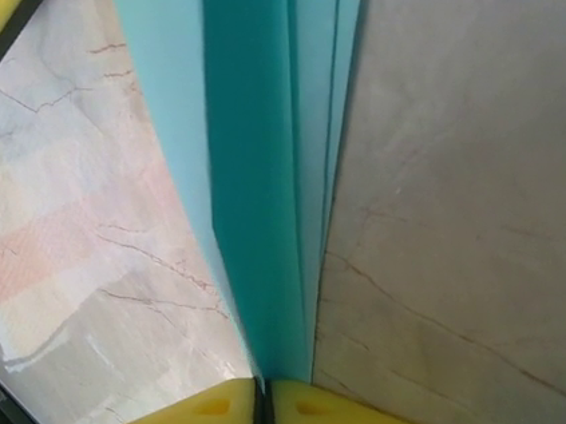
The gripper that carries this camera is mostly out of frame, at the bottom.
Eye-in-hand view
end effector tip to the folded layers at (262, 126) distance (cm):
5
